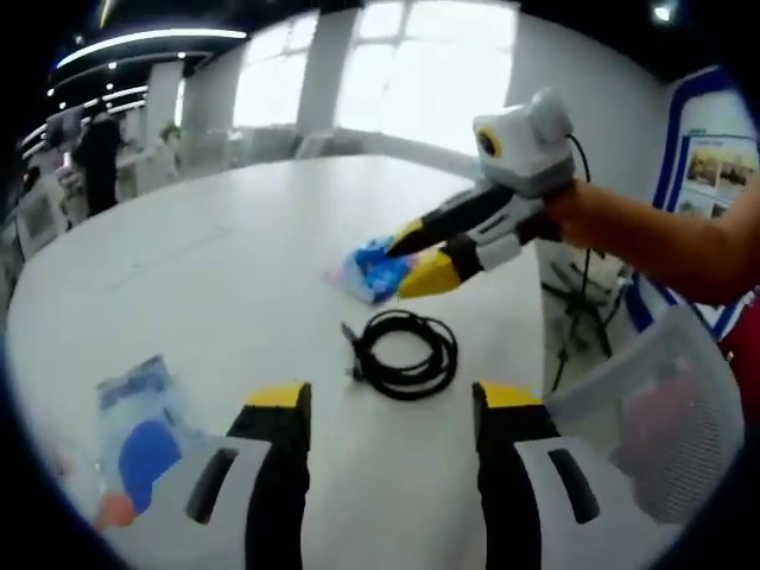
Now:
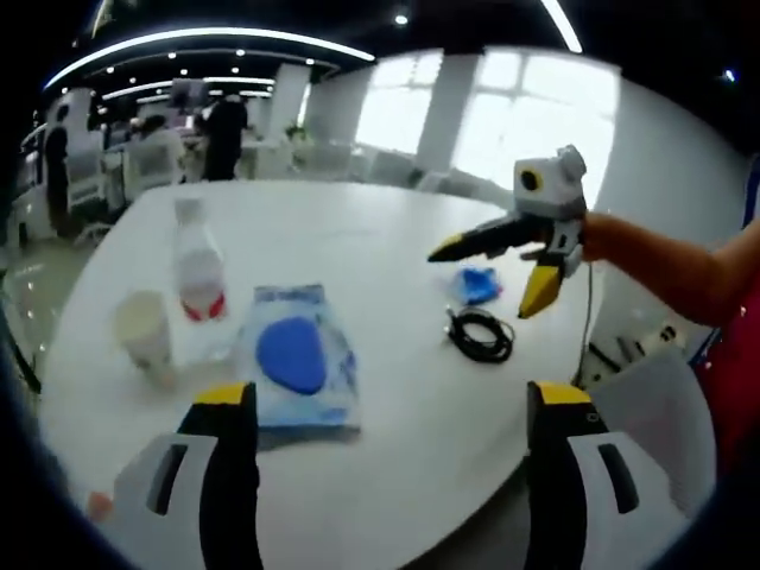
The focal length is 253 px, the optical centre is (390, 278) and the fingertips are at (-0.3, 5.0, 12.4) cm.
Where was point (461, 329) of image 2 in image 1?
[370, 356]
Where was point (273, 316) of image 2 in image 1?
[121, 426]
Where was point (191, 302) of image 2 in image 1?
out of view
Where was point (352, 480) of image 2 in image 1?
out of view
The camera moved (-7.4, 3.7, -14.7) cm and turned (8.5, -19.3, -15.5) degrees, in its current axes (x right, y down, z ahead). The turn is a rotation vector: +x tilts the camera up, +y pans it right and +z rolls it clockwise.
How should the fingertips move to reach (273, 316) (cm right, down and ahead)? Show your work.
Match in image 1: (121, 426)
Lens distortion: too large to triangulate
Estimated depth ≈ 29.1 cm
Right of the camera ≈ -14.6 cm
Down from the camera ≈ 4.8 cm
Offset = (right, down, depth) - fingertips = (-14.6, 4.8, 29.1) - (-0.3, 5.0, 12.4) = (-14.3, -0.2, 16.7) cm
Between the fingers? no
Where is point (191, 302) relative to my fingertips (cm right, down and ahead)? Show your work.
Match in image 1: out of view, so can't triangulate
Estimated depth ≈ 17.2 cm
Right of the camera ≈ -17.6 cm
Down from the camera ≈ 2.1 cm
Offset = (right, down, depth) - fingertips = (-17.6, 2.1, 17.2) - (-0.3, 5.0, 12.4) = (-17.3, -2.9, 4.8) cm
Between the fingers? no
